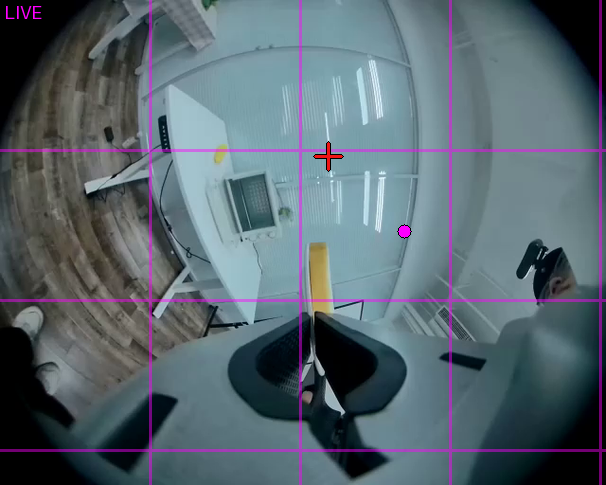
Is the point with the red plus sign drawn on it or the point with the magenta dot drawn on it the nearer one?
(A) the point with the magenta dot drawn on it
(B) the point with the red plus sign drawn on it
B
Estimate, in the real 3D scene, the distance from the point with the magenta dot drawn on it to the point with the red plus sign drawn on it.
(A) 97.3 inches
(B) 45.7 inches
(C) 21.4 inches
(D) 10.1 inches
B
